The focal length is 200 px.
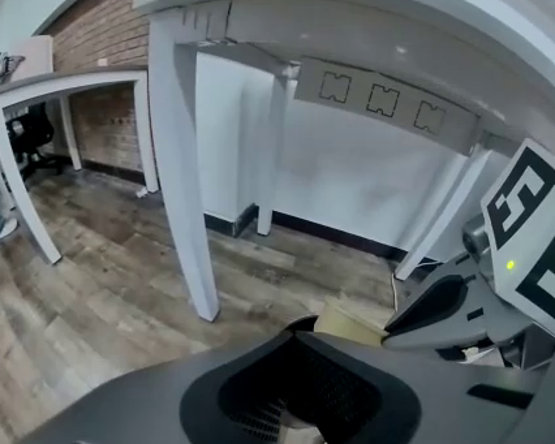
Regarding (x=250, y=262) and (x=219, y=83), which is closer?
(x=219, y=83)

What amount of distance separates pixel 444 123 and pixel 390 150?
33.6cm

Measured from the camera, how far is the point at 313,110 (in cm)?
74.2

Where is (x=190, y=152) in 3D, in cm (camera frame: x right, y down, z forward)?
(-14.4, -11.5, 30.9)

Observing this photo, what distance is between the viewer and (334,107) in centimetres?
48.2

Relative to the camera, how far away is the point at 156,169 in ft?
3.891

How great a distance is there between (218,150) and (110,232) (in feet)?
2.342

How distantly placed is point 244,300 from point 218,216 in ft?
1.368

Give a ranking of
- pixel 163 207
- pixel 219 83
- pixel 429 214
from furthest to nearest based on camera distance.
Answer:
pixel 163 207
pixel 429 214
pixel 219 83

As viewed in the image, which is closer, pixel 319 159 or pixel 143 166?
pixel 319 159

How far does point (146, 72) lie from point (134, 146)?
50.7 centimetres

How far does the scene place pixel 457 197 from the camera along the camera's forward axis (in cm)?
57.6

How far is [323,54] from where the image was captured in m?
0.361

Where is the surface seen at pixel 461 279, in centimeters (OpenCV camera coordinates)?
(15.3, 4.6, 12.1)

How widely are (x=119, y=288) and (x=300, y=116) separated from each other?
99.0 centimetres

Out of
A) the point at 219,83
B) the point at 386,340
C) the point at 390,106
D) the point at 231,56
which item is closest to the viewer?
the point at 386,340

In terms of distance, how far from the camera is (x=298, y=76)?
1.553 ft

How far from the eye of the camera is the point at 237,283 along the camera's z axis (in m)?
0.737

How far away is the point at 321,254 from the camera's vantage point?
0.934 m

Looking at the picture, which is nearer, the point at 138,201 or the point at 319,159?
the point at 319,159

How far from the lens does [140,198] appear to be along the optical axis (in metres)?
1.138

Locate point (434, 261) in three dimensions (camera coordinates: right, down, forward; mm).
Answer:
(869, 210, 891)

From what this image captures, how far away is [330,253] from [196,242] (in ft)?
2.323
